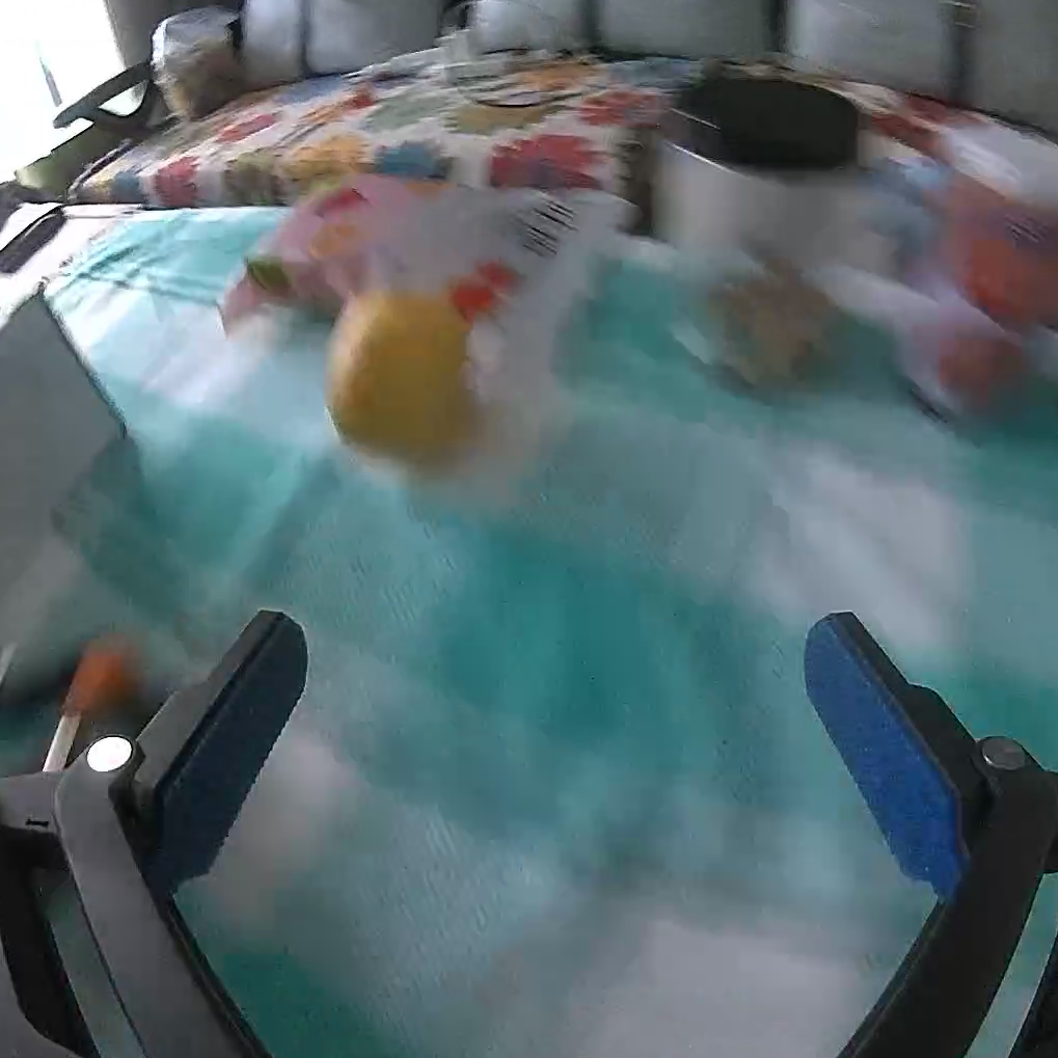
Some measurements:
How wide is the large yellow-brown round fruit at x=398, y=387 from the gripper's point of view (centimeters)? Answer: 5.4 centimeters
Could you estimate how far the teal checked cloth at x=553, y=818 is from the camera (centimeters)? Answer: 15.6 centimeters
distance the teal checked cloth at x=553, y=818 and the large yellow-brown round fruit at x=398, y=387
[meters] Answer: 0.152 meters
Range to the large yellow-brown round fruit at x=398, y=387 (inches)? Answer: 8.8 inches
